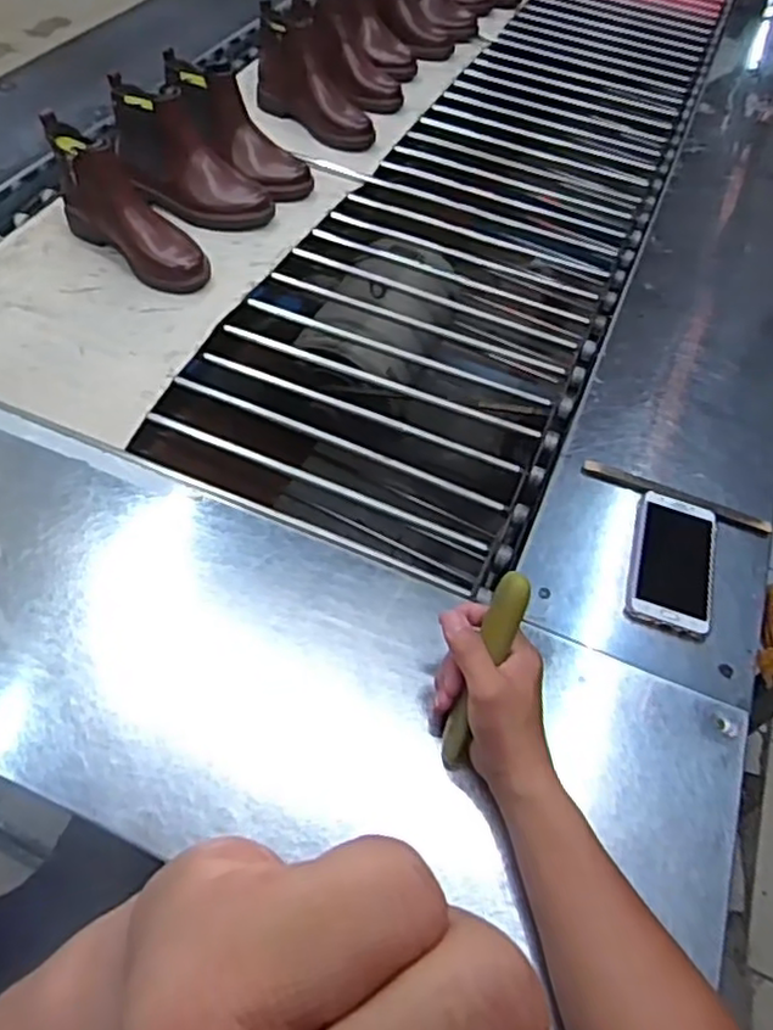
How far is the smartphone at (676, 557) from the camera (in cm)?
75.8
